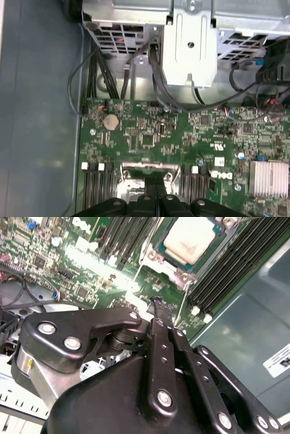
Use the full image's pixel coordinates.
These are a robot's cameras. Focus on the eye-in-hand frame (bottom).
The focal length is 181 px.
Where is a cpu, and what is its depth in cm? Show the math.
Position in the image: (192, 237)
Edge pixels: (173, 226), (206, 249)
Size in pixels = √((206 − 173)² + (249 − 226)²) = 40 px
Physical size ≈ 4.4 cm
Depth = focal length × physical size ÷ size in pixels = 181 × 4.4 ÷ 40 = 19.9 cm
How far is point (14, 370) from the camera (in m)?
0.079
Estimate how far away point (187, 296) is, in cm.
22.9
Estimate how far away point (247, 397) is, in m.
0.093
